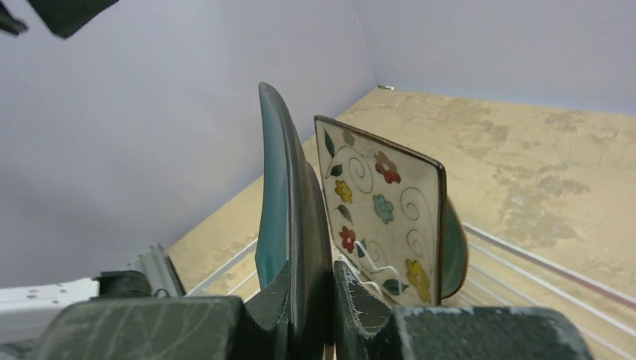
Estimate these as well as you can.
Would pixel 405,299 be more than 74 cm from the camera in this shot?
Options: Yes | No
No
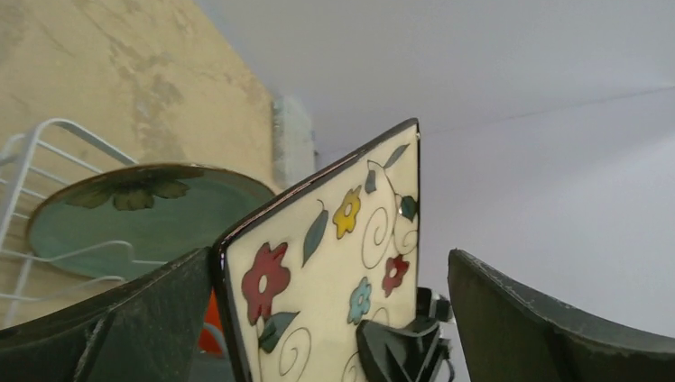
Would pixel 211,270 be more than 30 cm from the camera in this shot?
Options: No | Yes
No
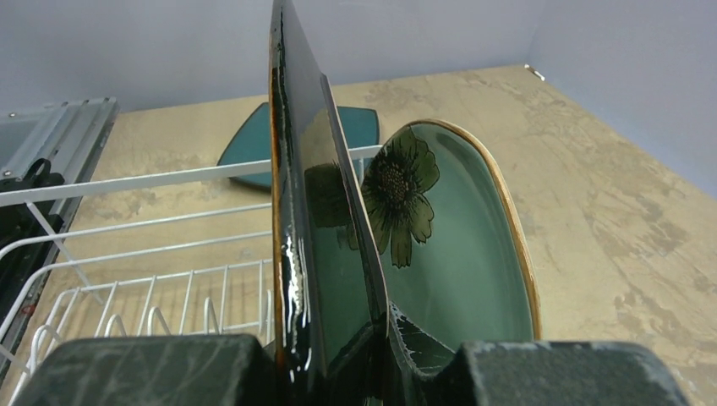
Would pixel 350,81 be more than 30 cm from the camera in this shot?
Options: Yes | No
Yes
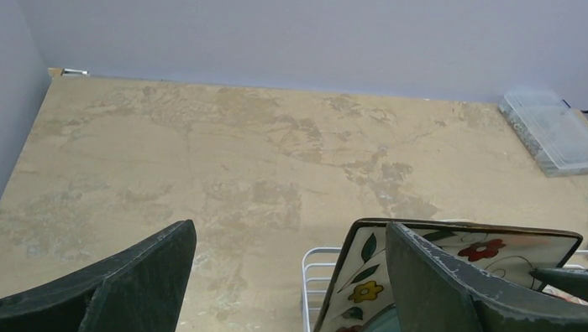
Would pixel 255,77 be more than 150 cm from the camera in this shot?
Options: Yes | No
No
